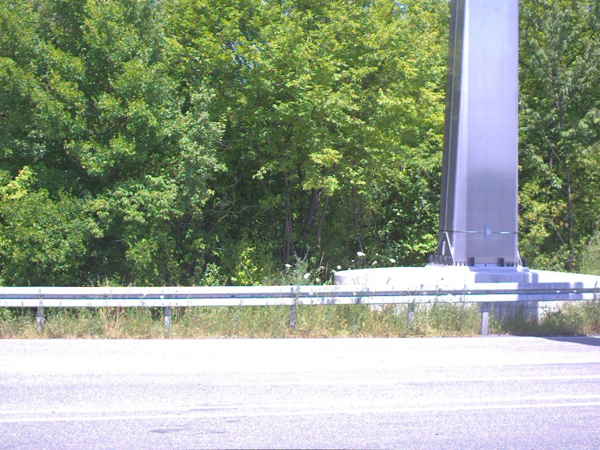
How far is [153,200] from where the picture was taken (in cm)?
2157

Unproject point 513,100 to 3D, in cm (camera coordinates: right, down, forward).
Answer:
(391, -226, 2355)

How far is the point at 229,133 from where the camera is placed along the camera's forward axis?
21.8 metres

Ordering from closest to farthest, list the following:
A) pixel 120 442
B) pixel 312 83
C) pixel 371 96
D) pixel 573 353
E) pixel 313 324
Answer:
1. pixel 120 442
2. pixel 573 353
3. pixel 313 324
4. pixel 312 83
5. pixel 371 96

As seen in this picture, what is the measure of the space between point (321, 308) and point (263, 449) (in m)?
12.3

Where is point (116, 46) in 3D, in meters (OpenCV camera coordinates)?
(-3.12, -3.01, 21.77)

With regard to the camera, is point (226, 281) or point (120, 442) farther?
point (226, 281)

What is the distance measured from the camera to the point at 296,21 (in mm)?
22271

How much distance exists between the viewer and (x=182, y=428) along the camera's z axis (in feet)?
31.9

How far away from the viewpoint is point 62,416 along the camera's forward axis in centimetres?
1021

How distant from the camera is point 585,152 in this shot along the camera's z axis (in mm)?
28480

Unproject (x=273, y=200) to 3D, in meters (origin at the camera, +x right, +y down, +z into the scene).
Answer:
(-0.58, -0.52, 27.90)

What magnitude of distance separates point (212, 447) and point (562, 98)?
2201cm

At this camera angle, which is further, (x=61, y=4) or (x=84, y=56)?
(x=61, y=4)

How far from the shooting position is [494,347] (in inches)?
732

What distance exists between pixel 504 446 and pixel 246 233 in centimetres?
1788

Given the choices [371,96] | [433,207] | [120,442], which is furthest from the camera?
[433,207]

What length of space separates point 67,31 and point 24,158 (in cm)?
231

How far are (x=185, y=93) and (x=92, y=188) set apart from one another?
2460 millimetres

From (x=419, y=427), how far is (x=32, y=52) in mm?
13860

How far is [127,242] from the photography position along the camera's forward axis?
75.7ft

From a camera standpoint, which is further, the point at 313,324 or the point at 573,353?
the point at 313,324

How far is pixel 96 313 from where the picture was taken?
2112cm
